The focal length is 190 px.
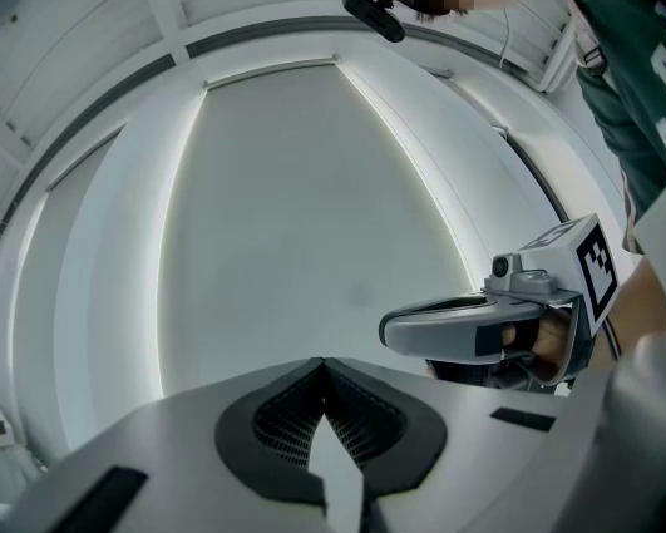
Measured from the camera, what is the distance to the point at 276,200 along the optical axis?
0.440 meters

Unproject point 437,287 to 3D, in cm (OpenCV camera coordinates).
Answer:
(22.0, 4.5, 37.5)

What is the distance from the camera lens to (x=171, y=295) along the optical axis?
36.5 centimetres

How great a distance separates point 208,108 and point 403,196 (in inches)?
36.34

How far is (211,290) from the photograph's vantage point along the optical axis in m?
0.371

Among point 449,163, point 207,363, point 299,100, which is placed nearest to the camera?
point 207,363

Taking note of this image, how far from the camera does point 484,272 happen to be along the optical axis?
0.355 metres

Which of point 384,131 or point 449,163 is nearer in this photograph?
point 449,163

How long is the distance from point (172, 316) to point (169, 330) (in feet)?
0.110

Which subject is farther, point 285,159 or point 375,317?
point 285,159

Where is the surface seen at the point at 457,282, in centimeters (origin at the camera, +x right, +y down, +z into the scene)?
(27.4, 3.5, 37.9)

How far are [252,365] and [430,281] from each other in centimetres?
40.1

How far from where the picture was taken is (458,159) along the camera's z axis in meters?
0.366

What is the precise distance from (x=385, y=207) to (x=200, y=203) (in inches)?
19.48

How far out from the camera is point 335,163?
1.572 ft

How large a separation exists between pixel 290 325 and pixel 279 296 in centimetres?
6.2

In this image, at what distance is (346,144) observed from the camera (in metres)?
0.505

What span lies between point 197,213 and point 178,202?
0.337 feet

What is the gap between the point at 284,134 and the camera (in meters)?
0.522

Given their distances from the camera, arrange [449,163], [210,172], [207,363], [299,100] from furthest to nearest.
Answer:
[299,100], [210,172], [449,163], [207,363]

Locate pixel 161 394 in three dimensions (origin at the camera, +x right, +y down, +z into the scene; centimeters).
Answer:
(-39.4, 30.0, 28.8)

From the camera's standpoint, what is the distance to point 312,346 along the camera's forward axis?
0.339 metres

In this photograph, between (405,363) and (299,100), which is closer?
(405,363)
